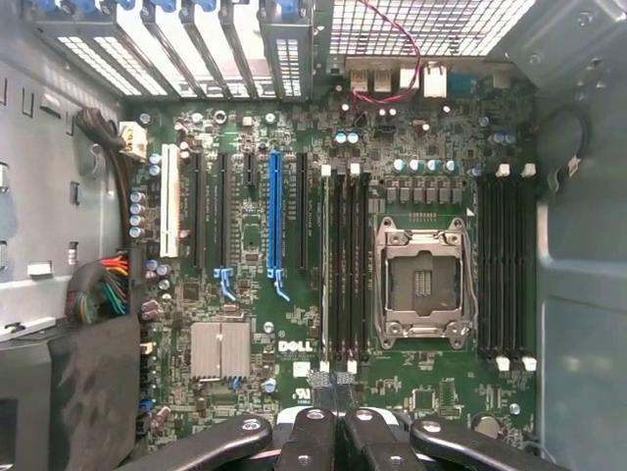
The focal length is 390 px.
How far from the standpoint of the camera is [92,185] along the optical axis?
26.8 centimetres

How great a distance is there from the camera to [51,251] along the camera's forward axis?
226 millimetres

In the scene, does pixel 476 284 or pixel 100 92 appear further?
pixel 476 284

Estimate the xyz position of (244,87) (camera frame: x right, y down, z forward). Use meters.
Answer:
(-0.051, -0.113, 0.286)

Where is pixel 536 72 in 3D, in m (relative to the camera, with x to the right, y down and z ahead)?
(0.148, -0.111, 0.252)

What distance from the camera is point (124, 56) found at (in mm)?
236

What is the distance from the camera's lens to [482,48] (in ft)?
0.87

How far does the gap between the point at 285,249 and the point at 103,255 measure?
0.443 ft

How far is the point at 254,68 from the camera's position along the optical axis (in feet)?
0.83

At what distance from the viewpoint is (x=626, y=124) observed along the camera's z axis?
0.737 feet

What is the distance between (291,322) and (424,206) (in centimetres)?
14.1

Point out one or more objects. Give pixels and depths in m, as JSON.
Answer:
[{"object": "square silver processor socket", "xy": [421, 279], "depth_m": 0.305}]

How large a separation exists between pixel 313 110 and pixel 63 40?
17.1 centimetres

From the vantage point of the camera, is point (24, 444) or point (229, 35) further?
point (229, 35)

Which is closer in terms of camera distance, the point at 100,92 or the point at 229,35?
the point at 229,35

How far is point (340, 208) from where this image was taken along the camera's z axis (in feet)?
1.01

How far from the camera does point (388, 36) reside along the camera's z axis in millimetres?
250

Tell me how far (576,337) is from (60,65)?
0.38 metres
